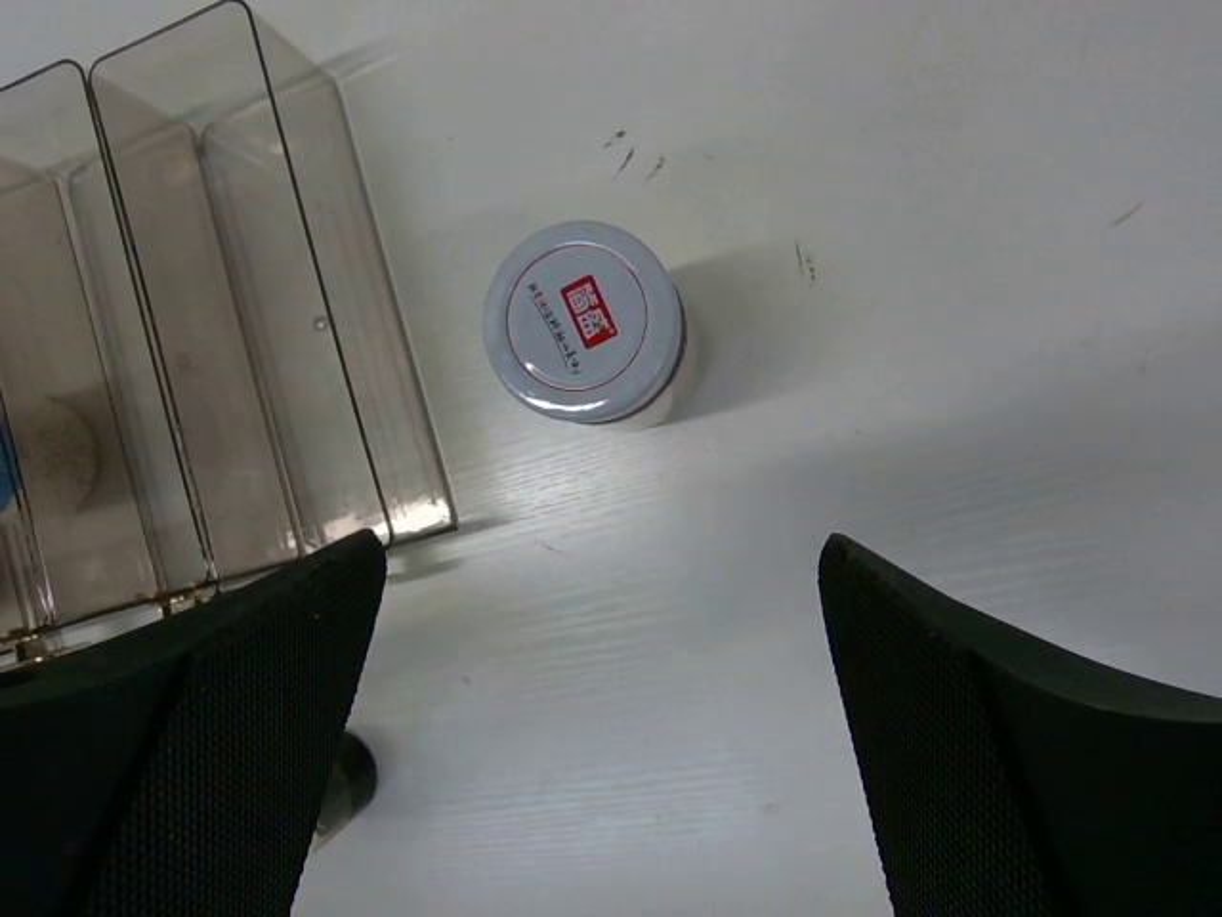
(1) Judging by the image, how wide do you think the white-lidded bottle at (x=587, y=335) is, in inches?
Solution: Measured across, the white-lidded bottle at (x=587, y=335) comes to 2.4 inches.
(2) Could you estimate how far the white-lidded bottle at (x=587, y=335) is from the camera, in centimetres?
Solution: From the lens, the white-lidded bottle at (x=587, y=335) is about 22.6 centimetres away.
